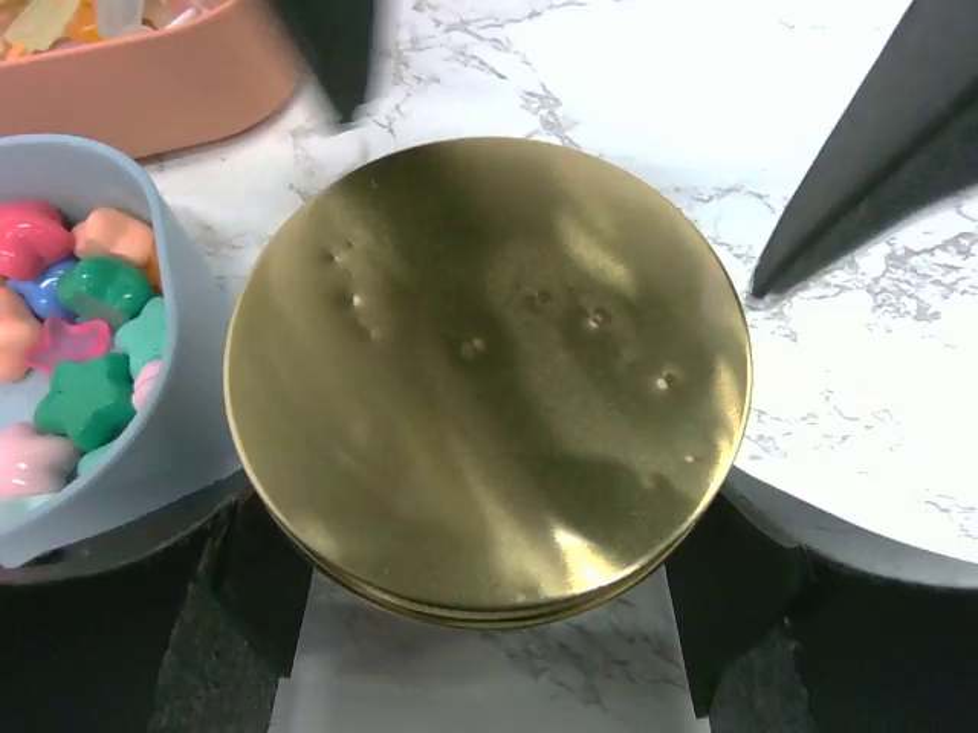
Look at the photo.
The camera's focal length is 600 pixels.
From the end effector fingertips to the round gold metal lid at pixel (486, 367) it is 63 mm.
